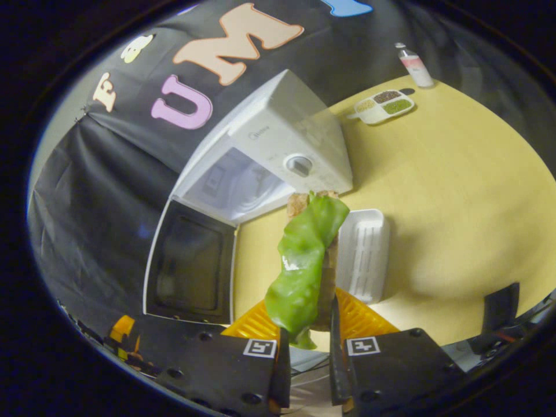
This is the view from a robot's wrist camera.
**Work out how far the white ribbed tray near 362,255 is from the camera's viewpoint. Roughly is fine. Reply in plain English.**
27 cm.

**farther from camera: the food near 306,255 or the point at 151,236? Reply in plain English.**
Looks like the point at 151,236.

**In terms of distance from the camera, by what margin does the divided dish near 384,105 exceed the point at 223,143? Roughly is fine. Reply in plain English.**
The divided dish near 384,105 is 7 cm farther back.

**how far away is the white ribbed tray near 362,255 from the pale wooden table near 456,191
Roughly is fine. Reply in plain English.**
Estimated: 20 cm.

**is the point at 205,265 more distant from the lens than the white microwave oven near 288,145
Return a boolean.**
true

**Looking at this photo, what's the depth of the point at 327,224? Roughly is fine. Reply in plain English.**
Close to 11 cm.

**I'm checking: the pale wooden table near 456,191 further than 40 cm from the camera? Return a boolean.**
false

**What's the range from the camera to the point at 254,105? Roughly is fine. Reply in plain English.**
Close to 23 cm.

